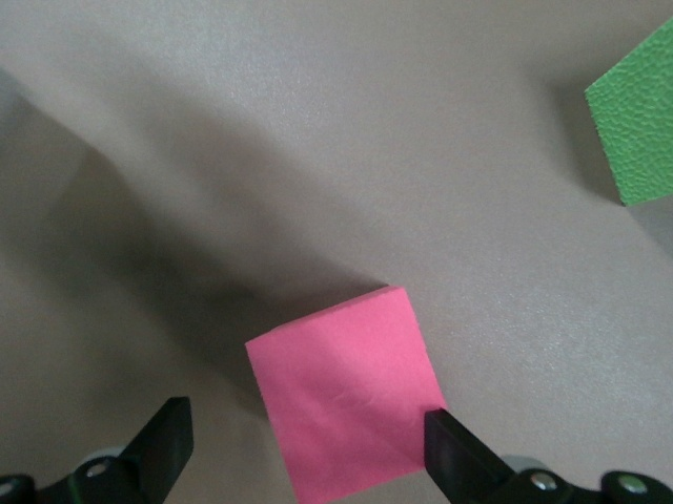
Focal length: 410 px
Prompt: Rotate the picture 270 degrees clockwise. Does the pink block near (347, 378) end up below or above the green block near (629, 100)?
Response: below

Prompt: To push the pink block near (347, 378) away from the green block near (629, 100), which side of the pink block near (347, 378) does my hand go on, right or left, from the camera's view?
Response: right

